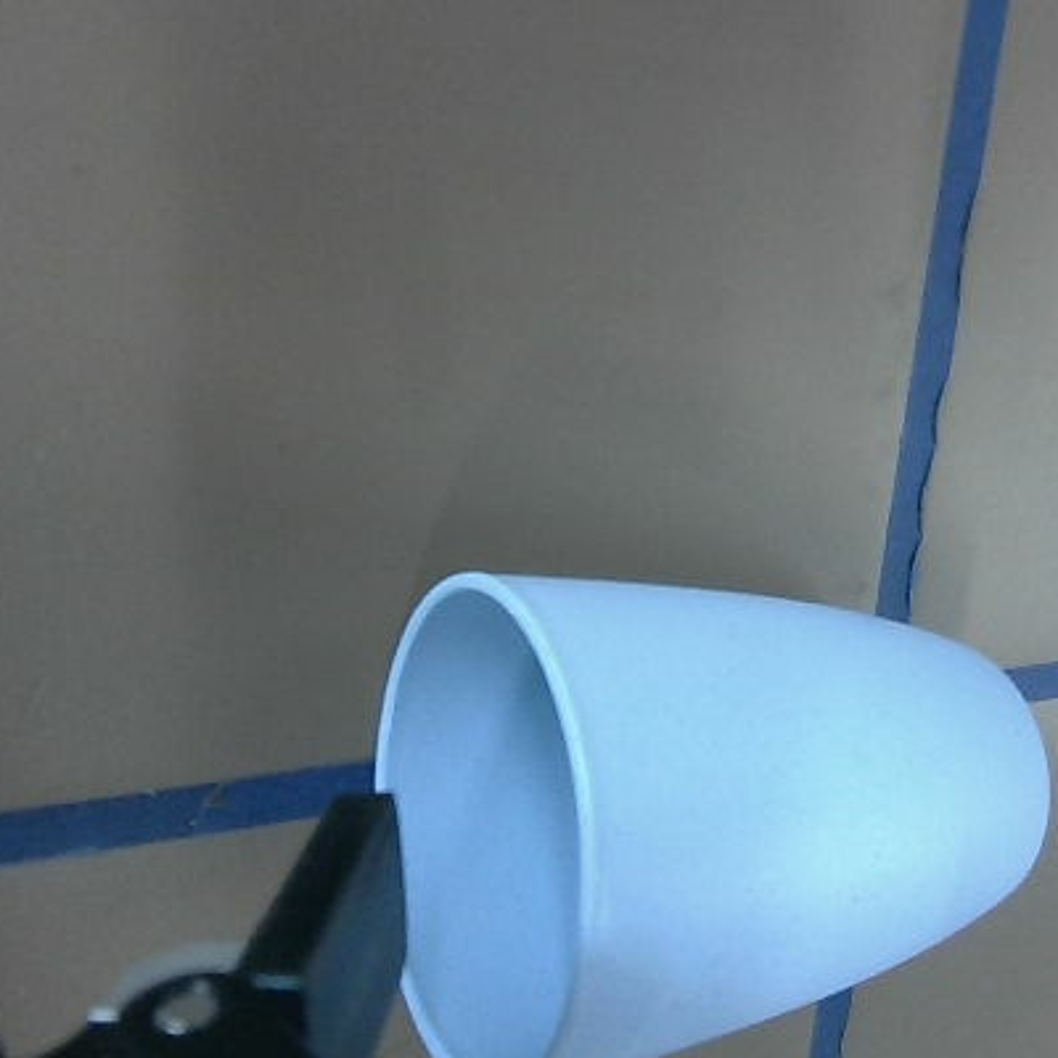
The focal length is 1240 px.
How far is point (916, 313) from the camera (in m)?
0.252
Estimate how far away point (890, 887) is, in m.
0.190
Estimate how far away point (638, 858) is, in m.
0.160
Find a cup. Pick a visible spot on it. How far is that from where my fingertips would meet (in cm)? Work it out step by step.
Where the fingertips would meet: at (769, 825), depth ≈ 15.9 cm
Cup: at (696, 808), depth ≈ 16.7 cm
Ahead = object depth - fingertip depth = 16.7 - 15.9 = 0.8 cm
Right of the fingertips ≈ -0.9 cm
Down from the fingertips ≈ 0.0 cm
Total distance = sqrt(ahead^2 + right^2 + down^2) = sqrt(0.8^2 + (-0.9)^2 + 0.0^2) = 1.2 cm
